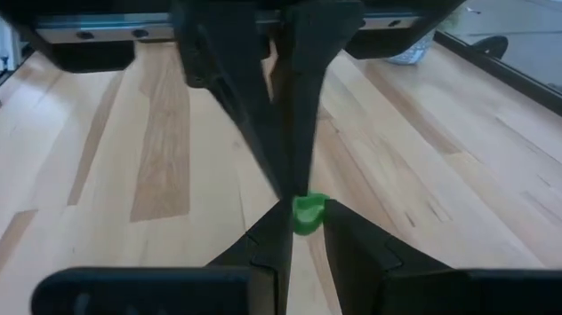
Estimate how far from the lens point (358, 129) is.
0.34 m

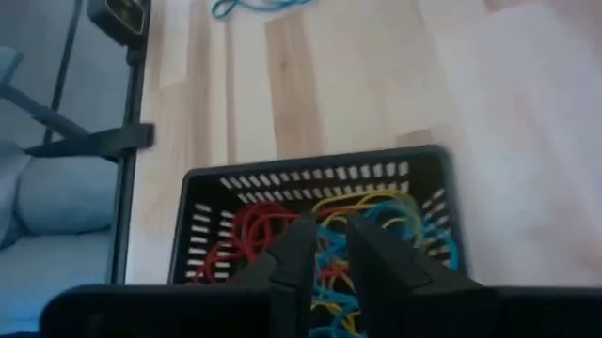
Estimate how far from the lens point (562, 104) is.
0.19 m

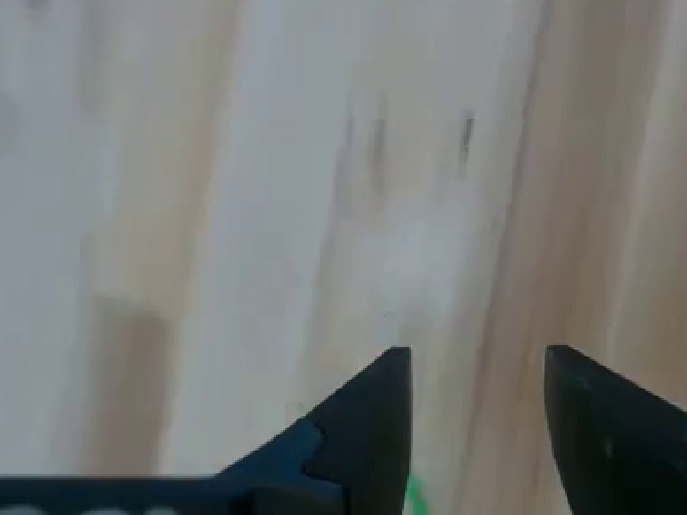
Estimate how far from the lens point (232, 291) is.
0.20 m

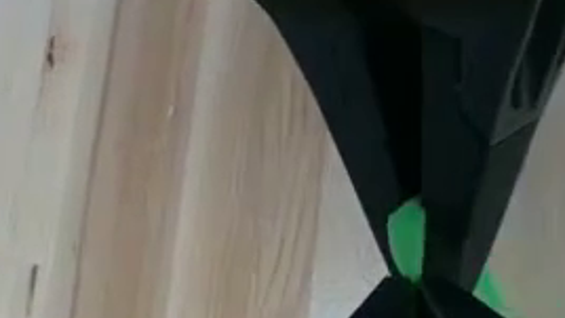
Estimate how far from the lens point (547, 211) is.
0.16 m

